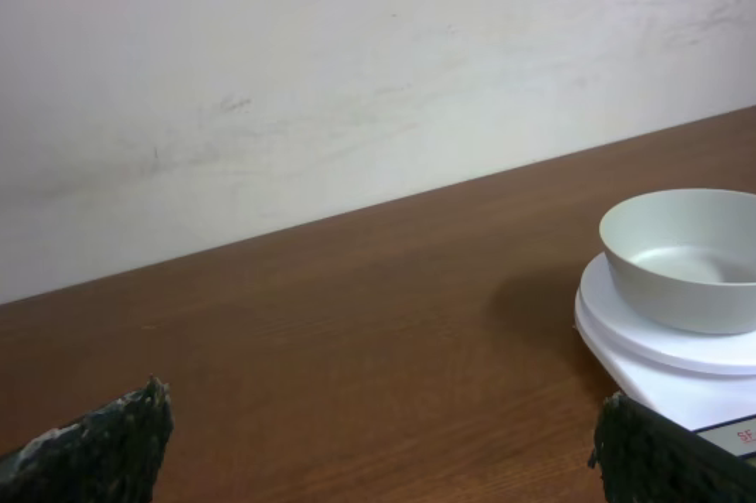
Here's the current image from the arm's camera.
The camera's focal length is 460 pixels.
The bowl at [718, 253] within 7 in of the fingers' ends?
no
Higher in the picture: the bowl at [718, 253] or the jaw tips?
the bowl at [718, 253]
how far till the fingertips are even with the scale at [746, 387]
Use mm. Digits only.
124
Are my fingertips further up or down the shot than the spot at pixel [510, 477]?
up
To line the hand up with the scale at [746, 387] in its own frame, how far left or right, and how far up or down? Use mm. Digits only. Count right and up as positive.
(199, -105)
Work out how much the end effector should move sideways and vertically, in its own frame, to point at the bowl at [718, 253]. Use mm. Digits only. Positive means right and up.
(232, -69)
